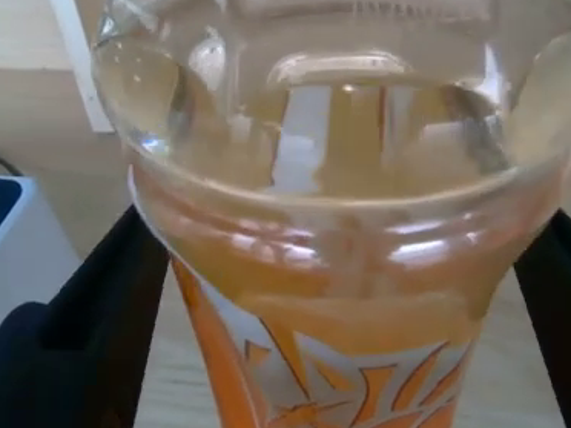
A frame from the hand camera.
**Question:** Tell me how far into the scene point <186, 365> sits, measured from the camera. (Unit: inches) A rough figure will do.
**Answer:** Depth: 8 in.

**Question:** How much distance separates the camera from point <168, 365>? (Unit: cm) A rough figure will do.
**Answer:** The camera is 21 cm from point <168, 365>.

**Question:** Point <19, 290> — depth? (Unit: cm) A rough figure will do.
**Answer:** It's 20 cm away.

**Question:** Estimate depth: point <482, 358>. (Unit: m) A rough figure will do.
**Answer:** It's 0.21 m away.

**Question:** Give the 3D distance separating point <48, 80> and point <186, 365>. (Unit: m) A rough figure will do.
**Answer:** About 0.32 m.

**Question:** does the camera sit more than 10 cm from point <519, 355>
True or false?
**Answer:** true

